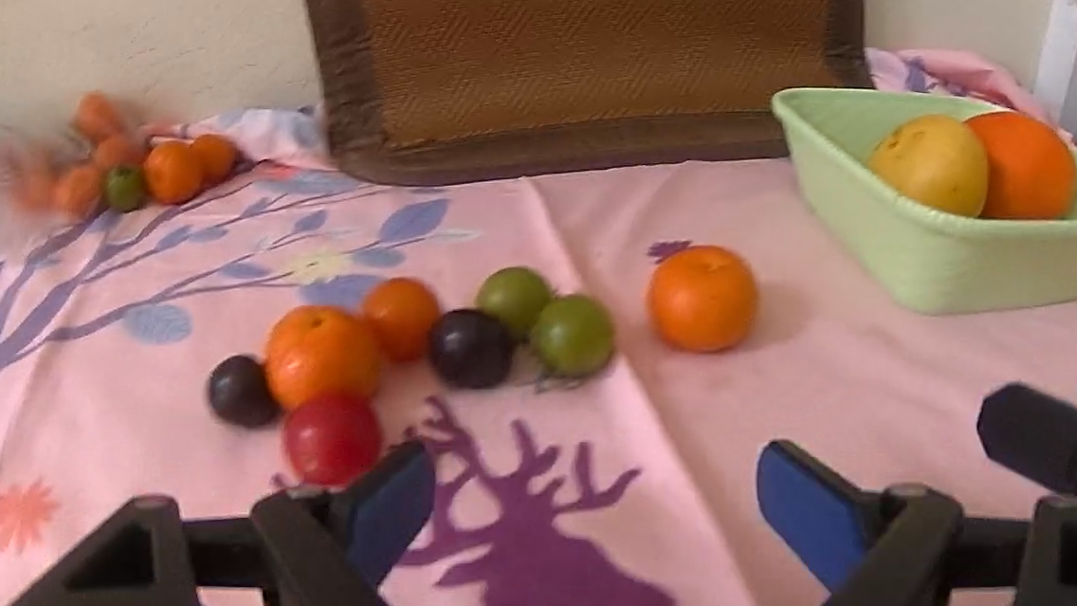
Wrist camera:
**Turn this picture through a full turn: is the big orange at (x=1023, y=164) then on the left or right of it?**
Right.

**If the gripper is at the image centre, which way, right or left, must it move in the image to reach the red fruit at (x=331, y=437)?**
Left.

**For a person standing opposite the camera and facing it, which side of the single orange at (x=701, y=297) is the yellow fruit at (x=931, y=164) on from their point of view, left or right?**
Left.

**If a cloth is pulled across the picture starting from the left edge, which gets covered first: the single orange at (x=701, y=297) or the red fruit at (x=331, y=437)?**
The red fruit.

**Would the big orange at (x=1023, y=164) need a longer hook than the red fruit at (x=331, y=437) to pull it in to the camera?**
Yes.

